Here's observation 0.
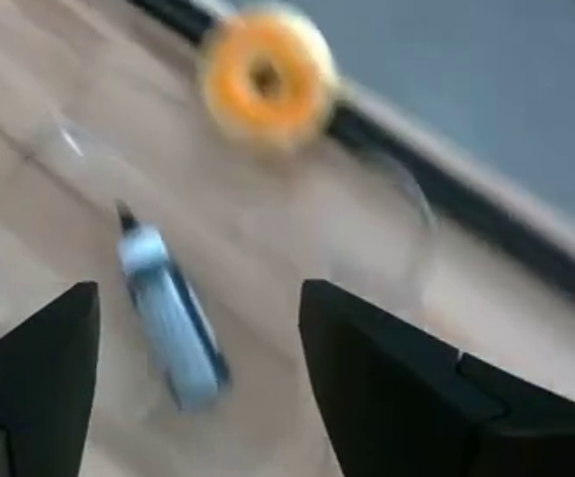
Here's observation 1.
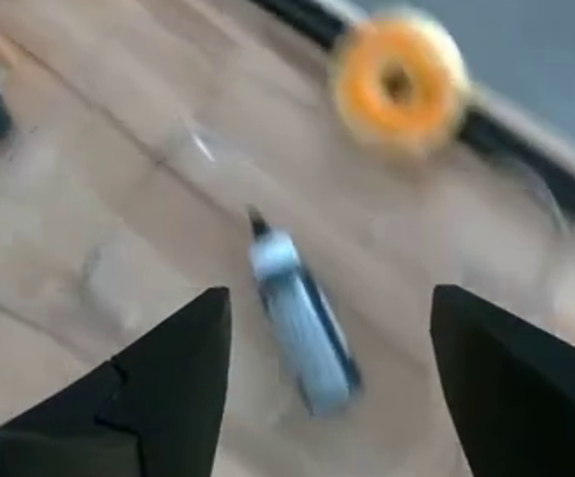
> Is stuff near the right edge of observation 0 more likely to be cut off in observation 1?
Yes.
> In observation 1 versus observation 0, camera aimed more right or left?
Left.
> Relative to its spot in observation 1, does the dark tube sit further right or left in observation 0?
Left.
